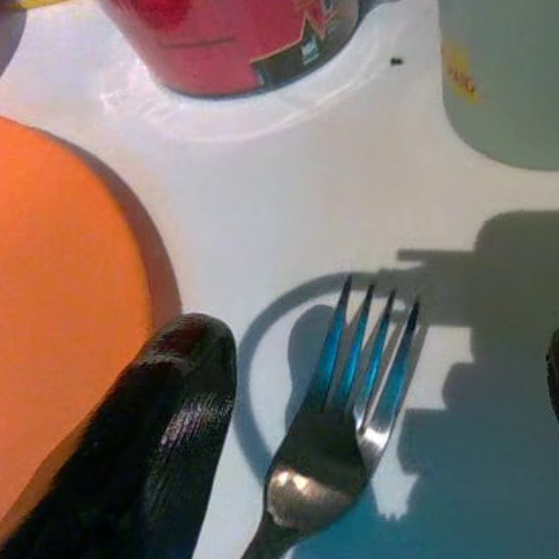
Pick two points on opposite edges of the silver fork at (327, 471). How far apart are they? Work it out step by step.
True size: about 2.5 cm
Edge pixels: (277, 451), (365, 487)
Size in the image = sqrt((365 - 277)^2 + (487 - 451)^2) = 95 px
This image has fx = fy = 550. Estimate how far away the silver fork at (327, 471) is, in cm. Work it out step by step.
Depth = focal length * true size / size in the image = 550 * 2.5 / 95 = 14.5 cm
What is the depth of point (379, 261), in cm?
17.5
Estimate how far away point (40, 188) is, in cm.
20.5
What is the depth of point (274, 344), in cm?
16.5
